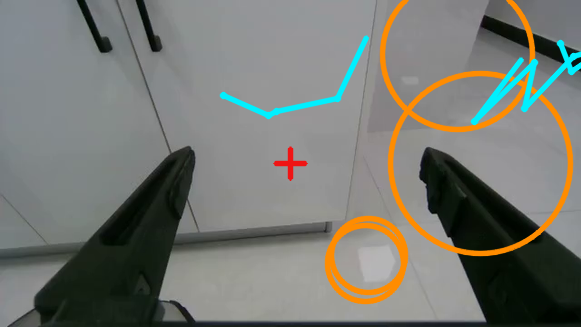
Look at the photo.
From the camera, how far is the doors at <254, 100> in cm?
53.8 cm.
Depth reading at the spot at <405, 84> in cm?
116.2 cm.
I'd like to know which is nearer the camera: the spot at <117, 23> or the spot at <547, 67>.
The spot at <117, 23>.
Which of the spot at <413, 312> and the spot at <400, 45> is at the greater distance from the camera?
The spot at <400, 45>.
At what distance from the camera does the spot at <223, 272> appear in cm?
78.4 cm.
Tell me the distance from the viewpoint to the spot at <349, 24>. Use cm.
46.6 cm.
